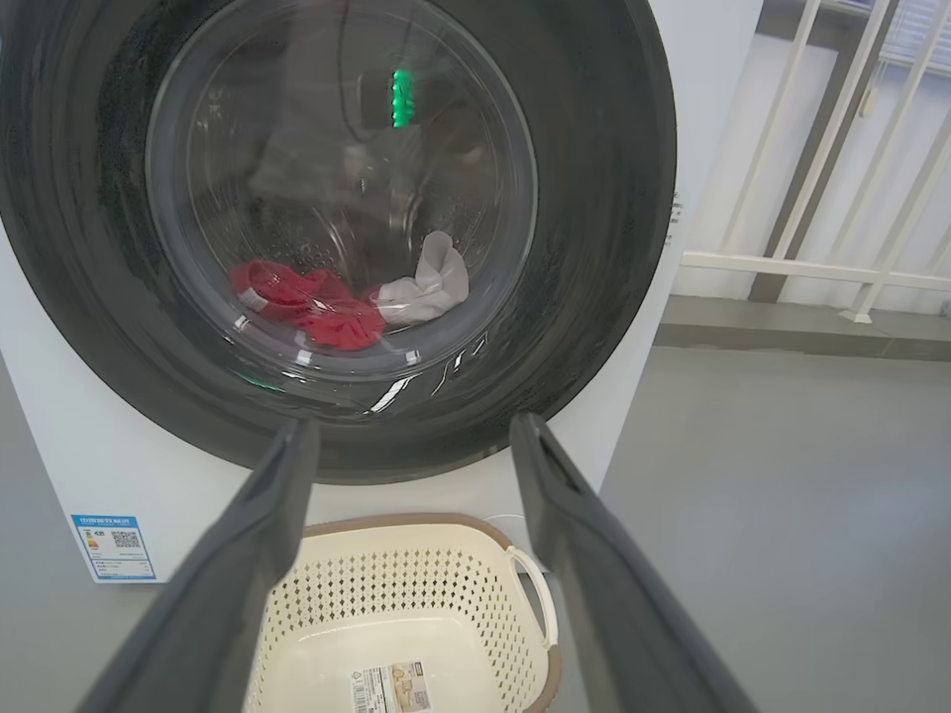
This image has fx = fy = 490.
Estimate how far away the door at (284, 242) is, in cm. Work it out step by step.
Physical size ≈ 44.5 cm
Edges: (11, 242), (663, 242)
Size in pixels = 663 - 11 = 652 px
Depth = focal length · physical size / size in pixels = 490 · 44.5 / 652 = 33.4 cm
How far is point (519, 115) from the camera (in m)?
0.33
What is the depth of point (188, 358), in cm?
37.6
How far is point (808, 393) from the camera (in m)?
1.06
